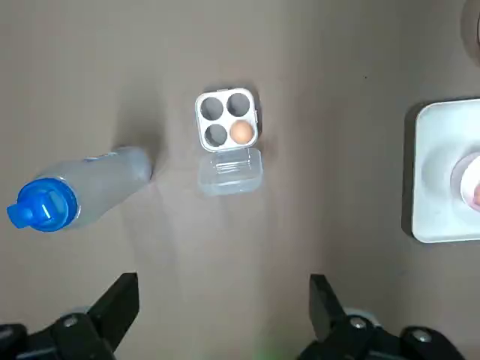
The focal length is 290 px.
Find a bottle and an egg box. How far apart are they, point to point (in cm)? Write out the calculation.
Bottle: at (72, 193), depth ≈ 34.0 cm
Egg box: at (230, 170), depth ≈ 53.3 cm
Difference across the image ≈ 18.3 cm
Depth difference = 53.3 - 34.0 = 19.3 cm
Straight-line distance = √(difference across the image² + depth difference²) = √(18.3² + 19.3²) = 26.6 cm
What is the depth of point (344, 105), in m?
0.525
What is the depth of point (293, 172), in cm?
55.7
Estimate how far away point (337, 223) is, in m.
0.575
